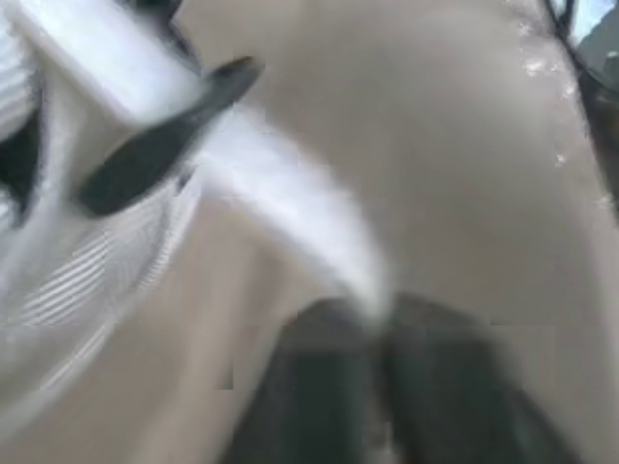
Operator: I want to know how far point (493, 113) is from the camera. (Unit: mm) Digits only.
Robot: 270
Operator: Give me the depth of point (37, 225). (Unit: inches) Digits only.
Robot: 2.8
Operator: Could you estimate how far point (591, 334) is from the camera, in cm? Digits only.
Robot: 21.4
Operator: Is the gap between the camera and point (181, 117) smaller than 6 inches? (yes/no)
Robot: yes
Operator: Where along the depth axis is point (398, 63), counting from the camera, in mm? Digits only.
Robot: 256
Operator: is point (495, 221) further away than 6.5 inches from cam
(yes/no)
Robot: yes
